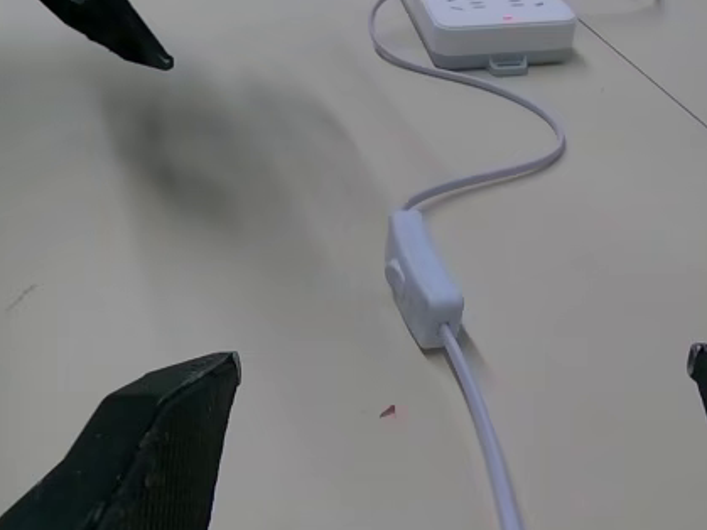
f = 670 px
The depth of pixel x=454, y=115 is 36 cm.
The camera sees pixel x=491, y=281 at a depth of 27 cm.
Between pixel x=282, y=395 and pixel x=253, y=132, the object deeper in the scene is pixel x=253, y=132.
From where the picture was taken, pixel x=537, y=88 is about 38 cm away.
From the viewpoint, pixel x=245, y=91 is farther than pixel x=513, y=451 by approximately 17 cm.
